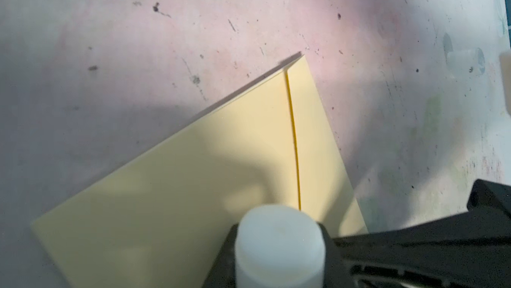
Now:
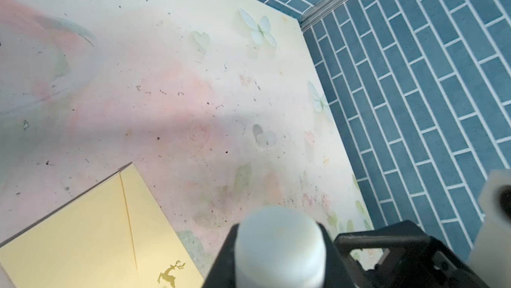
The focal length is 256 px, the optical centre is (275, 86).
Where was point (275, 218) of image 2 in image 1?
moved
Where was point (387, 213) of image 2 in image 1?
out of view
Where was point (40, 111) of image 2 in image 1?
out of view
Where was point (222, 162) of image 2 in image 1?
[412, 86]
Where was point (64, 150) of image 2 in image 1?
out of view
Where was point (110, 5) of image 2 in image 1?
out of view
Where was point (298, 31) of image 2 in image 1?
out of view
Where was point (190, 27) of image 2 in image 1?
out of view
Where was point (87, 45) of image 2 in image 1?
out of view
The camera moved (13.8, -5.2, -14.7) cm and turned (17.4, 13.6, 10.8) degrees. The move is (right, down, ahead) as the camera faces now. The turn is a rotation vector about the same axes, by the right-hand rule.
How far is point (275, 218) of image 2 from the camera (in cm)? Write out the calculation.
In image 1: it moved, so can't triangulate
Depth: about 6.8 cm
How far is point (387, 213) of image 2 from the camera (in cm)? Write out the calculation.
In image 1: out of view, so can't triangulate
Depth: about 66.1 cm
